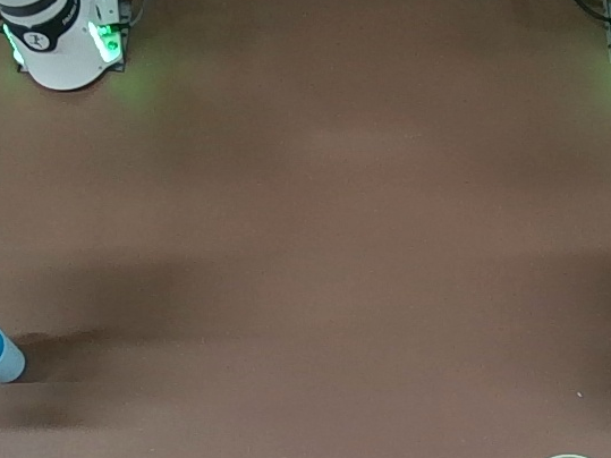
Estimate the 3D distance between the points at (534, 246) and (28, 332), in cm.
78.5
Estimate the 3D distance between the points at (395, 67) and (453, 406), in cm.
59.5
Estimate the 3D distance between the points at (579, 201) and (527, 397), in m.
0.335
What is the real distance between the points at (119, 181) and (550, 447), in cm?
79.0
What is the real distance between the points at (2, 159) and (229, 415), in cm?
59.0
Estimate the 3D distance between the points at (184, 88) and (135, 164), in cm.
16.6
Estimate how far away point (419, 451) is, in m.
1.059
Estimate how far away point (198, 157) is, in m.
1.227
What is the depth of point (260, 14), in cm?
131.9
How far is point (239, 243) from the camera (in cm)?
117.6
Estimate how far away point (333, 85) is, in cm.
125.7
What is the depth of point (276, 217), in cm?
118.3
